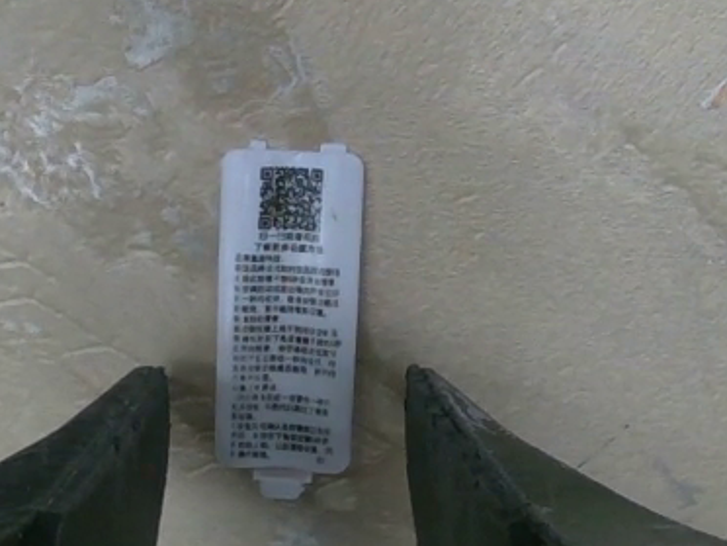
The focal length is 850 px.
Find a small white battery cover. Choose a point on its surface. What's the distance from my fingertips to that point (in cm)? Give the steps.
Where the fingertips would meet: pixel (286, 391), depth ≈ 14.8 cm
Small white battery cover: pixel (290, 288), depth ≈ 14.8 cm
Ahead = object depth - fingertip depth = 14.8 - 14.8 = 0.0 cm
Right of the fingertips ≈ 0.1 cm
Down from the fingertips ≈ -1.8 cm
Distance = sqrt(ahead^2 + right^2 + down^2) = sqrt(0.0^2 + 0.1^2 + (-1.8)^2) = 1.8 cm
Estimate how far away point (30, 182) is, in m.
0.149
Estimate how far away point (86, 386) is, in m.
0.158
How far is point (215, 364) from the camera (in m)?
0.155
